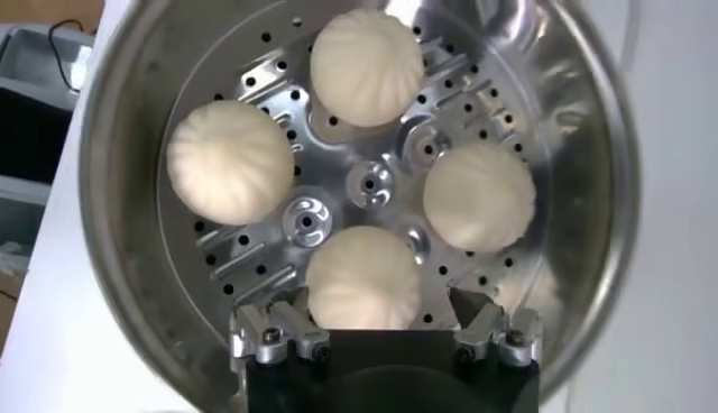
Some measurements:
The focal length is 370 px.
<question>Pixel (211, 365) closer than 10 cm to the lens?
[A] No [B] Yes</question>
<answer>A</answer>
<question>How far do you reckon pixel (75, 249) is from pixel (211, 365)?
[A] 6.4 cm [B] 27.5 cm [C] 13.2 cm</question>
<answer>B</answer>
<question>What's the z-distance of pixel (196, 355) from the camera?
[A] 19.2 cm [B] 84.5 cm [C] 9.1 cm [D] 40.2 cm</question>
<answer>A</answer>
